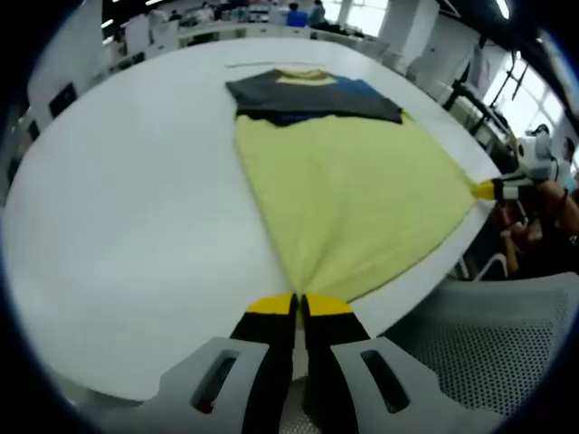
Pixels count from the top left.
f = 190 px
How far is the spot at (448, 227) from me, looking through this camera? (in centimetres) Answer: The depth is 17.7 cm.
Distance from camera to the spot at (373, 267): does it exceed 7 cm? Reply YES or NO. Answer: YES.
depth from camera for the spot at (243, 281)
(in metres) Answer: Roughly 0.126 m from the viewpoint.
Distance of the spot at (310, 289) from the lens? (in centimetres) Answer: It's about 12.4 cm away.
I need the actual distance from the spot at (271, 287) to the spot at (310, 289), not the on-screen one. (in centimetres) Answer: It's about 2.7 cm.
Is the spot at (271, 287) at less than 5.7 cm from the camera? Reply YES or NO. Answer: NO.
